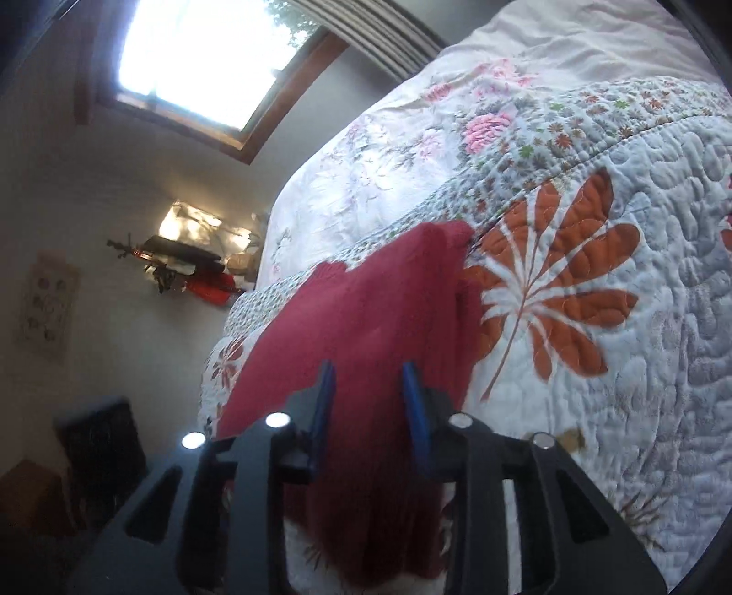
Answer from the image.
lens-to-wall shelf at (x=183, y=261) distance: 6 feet
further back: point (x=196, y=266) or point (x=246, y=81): point (x=196, y=266)
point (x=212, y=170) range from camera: 7 feet
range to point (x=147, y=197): 7 feet
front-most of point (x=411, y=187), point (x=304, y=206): point (x=411, y=187)
